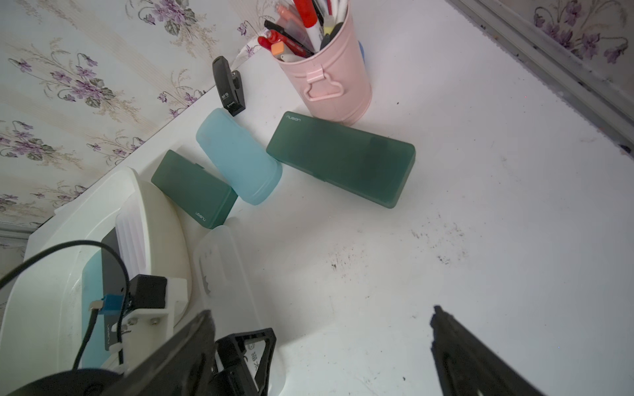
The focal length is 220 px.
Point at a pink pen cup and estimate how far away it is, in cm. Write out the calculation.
Position in the image: (329, 79)
Opposite edges: (301, 97), (362, 57)
Size in pixels = sqrt((362 - 301)^2 + (97 - 57)^2) = 73 px
Actual size ≈ 8.1 cm
Distance = focal length * actual size / size in pixels = 220 * 8.1 / 73 = 24.4 cm
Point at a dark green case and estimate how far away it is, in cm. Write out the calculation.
Position in the image: (362, 161)
Opposite edges: (329, 182), (351, 128)
Size in pixels = sqrt((351 - 329)^2 + (182 - 128)^2) = 58 px
Actual size ≈ 7.0 cm
Distance = focal length * actual size / size in pixels = 220 * 7.0 / 58 = 26.6 cm
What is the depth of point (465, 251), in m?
0.215
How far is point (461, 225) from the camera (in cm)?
22.2
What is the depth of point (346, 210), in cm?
27.4
